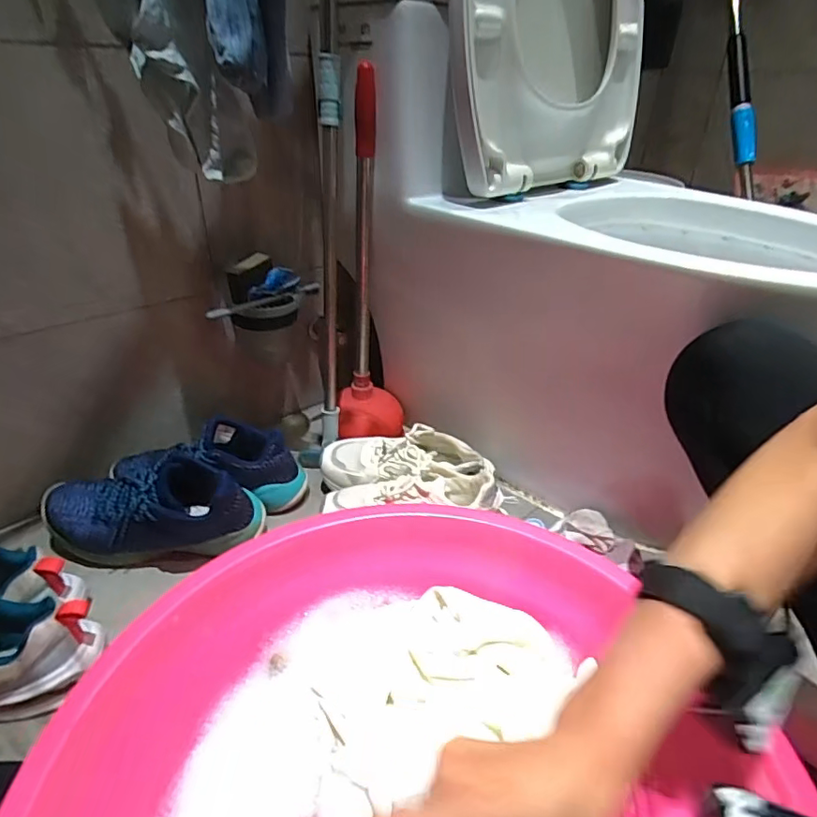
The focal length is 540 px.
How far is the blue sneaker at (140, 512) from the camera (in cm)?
70.0
